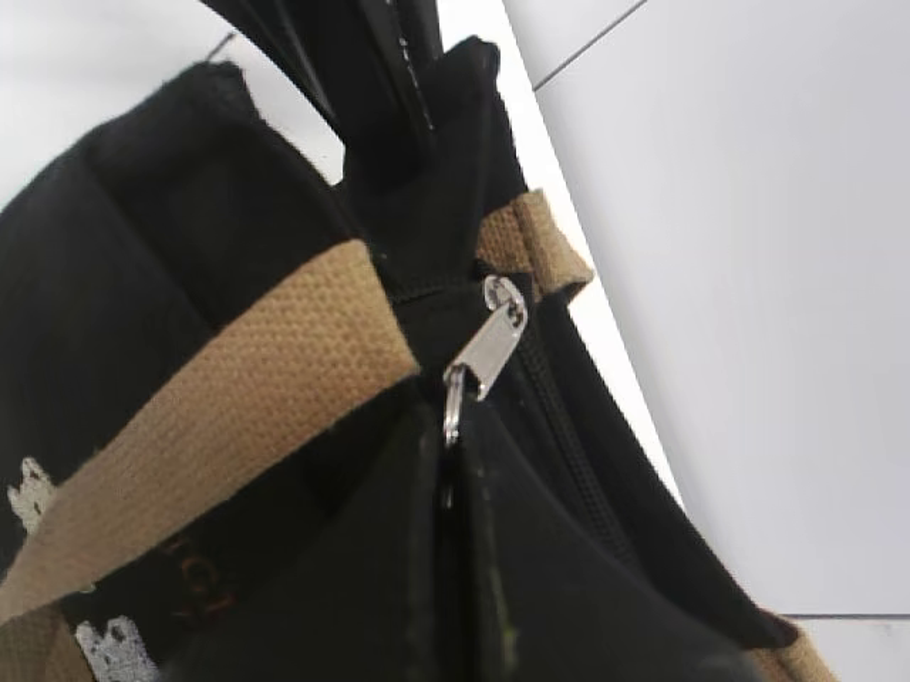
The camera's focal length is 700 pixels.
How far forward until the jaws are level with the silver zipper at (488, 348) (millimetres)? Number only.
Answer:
16
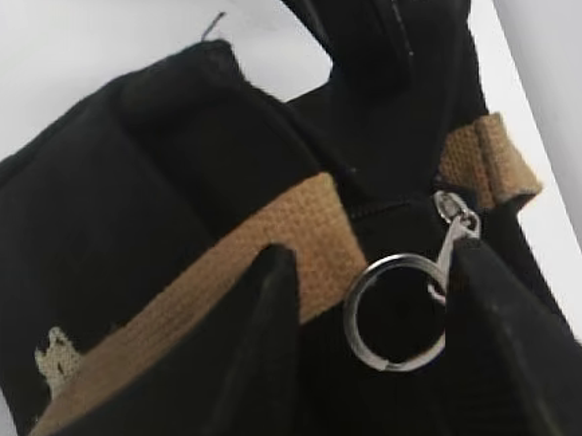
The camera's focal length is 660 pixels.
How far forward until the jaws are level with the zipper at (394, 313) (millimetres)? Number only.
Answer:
16
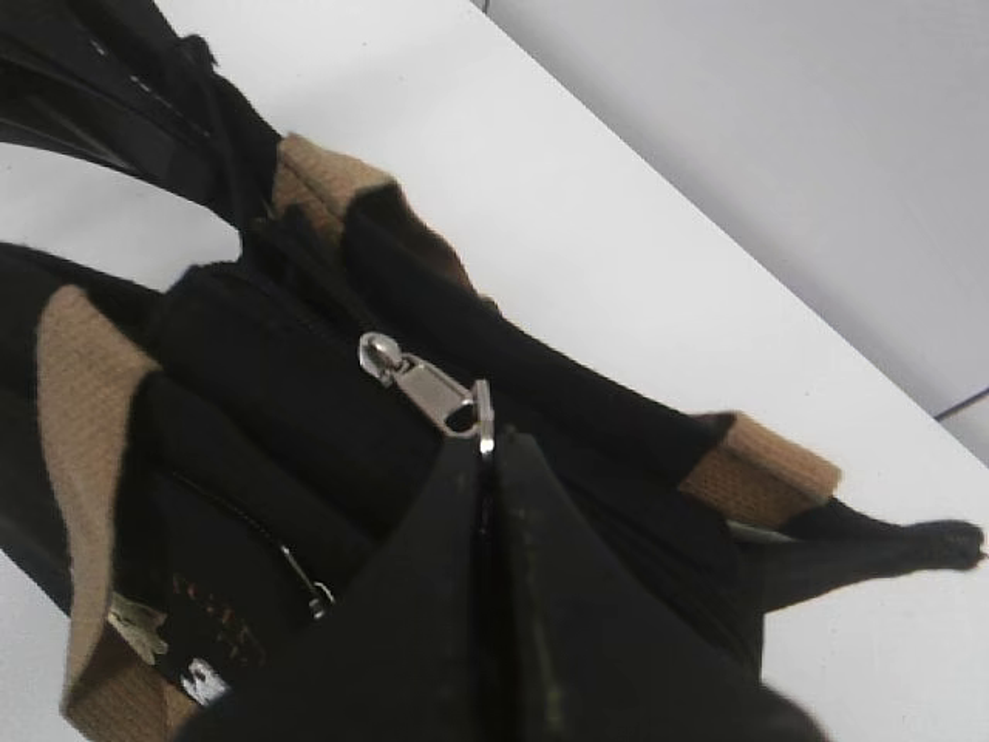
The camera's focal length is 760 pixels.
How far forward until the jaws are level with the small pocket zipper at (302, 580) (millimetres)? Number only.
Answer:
32
